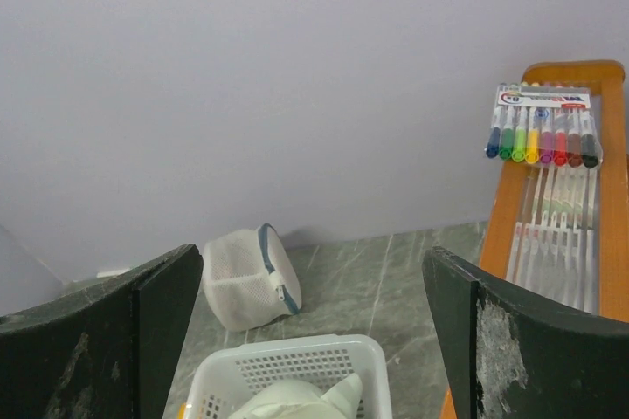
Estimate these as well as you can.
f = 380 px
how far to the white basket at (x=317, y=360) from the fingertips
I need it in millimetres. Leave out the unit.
412

